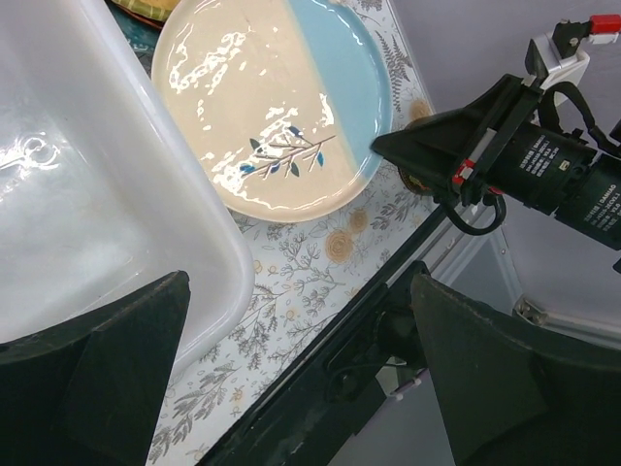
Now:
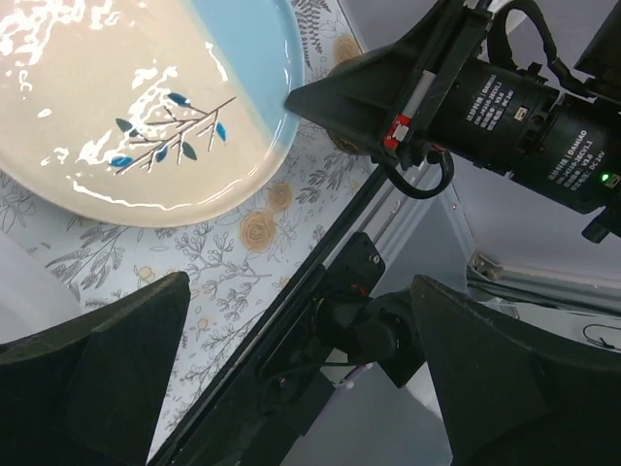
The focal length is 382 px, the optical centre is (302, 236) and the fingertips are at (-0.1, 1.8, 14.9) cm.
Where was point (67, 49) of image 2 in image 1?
[230, 88]
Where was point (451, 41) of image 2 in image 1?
[507, 110]
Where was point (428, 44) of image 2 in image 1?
[491, 109]
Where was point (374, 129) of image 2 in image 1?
[444, 169]
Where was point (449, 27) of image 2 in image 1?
[509, 98]
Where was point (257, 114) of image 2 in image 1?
[349, 150]
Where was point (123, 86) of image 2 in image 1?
[259, 117]
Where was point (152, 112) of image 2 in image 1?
[275, 137]
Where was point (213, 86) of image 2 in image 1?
[321, 126]
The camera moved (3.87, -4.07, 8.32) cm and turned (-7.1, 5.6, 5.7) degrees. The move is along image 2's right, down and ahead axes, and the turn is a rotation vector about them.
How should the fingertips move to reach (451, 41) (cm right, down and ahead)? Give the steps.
Same point in image 1: (507, 110)
Lens distortion: small
Without the rotation = (507, 110) rotated by (7.1, -5.6, -5.7) degrees = (455, 44)
Parallax in x = 455 - 451 = 4 px, too small to triangulate
Depth ≈ 22.4 cm
Right of the camera ≈ 8.8 cm
Down from the camera ≈ -11.6 cm
Offset = (right, down, depth) - fingertips = (8.8, -11.6, 22.4) - (-0.1, 1.8, 14.9) = (8.9, -13.4, 7.5) cm
Between the fingers? no
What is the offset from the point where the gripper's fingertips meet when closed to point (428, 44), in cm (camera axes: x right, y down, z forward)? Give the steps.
Same point in image 1: (491, 109)
Lens distortion: small, but the parallax is too slight for a reliable depth
Depth ≈ 22.6 cm
Right of the camera = (x - centre x) × depth / focal length = (428 - 302) × 22.6 / 382 = 7.5 cm
Down from the camera = (y - centre y) × depth / focal length = (44 - 236) × 22.6 / 382 = -11.4 cm
Offset = (right, down, depth) - fingertips = (7.5, -11.4, 22.6) - (-0.1, 1.8, 14.9) = (7.6, -13.2, 7.7) cm
Between the fingers? no
